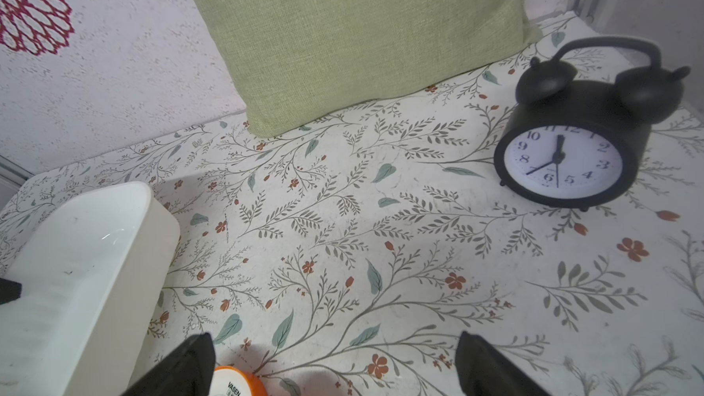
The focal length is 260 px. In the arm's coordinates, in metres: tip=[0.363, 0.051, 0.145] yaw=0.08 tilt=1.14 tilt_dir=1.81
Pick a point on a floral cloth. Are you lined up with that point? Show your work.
Floral cloth: pixel (359, 244)
Spot straight below the gripper: (392, 387)
Offset right in the image ≈ -0.020 m
Offset up in the image ≈ 0.116 m
Image right, in the arm's axes = (cos(yaw), sin(yaw)) = (cos(0.08), sin(0.08)) = (0.997, 0.080)
Image up, in the arm's axes = (-sin(yaw), cos(yaw)) = (-0.080, 0.997)
Move = offset right * image right + offset up * image up = -0.020 * (0.997, 0.080) + 0.116 * (-0.080, 0.997) = (-0.029, 0.114) m
New position = tip + move = (0.363, 0.051) + (-0.029, 0.114) = (0.334, 0.165) m
Length of the move = sqrt((-0.029)^2 + 0.114^2) = 0.118 m
Lined up (within 0.02 m)? 0.118 >= 0.02, so no
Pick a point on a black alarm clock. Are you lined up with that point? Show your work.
Black alarm clock: pixel (570, 150)
Spot straight below the gripper: (392, 387)
Offset right in the image ≈ 0.154 m
Offset up in the image ≈ 0.130 m
Image right, in the arm's axes = (cos(yaw), sin(yaw)) = (cos(0.08), sin(0.08)) = (0.997, 0.080)
Image up, in the arm's axes = (-sin(yaw), cos(yaw)) = (-0.080, 0.997)
Move = offset right * image right + offset up * image up = 0.154 * (0.997, 0.080) + 0.130 * (-0.080, 0.997) = (0.143, 0.142) m
New position = tip + move = (0.363, 0.051) + (0.143, 0.142) = (0.506, 0.193) m
Length of the move = sqrt(0.143^2 + 0.142^2) = 0.202 m
Lined up (within 0.02 m)? 0.202 >= 0.02, so no
